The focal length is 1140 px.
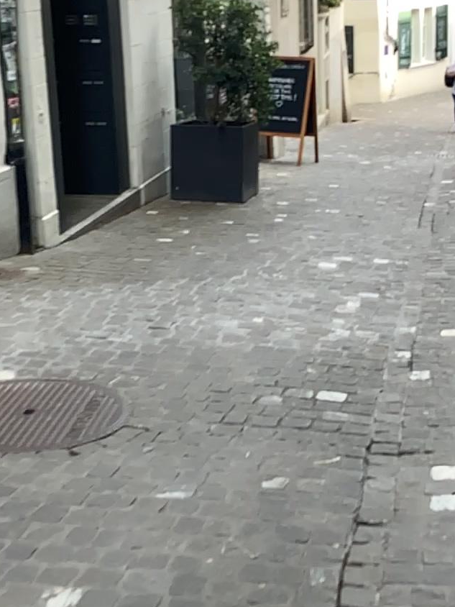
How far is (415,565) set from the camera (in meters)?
3.04

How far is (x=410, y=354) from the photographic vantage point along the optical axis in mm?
4745

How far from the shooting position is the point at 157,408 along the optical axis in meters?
4.23

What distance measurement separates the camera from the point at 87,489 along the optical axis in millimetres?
3544

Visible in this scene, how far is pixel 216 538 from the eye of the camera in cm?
321
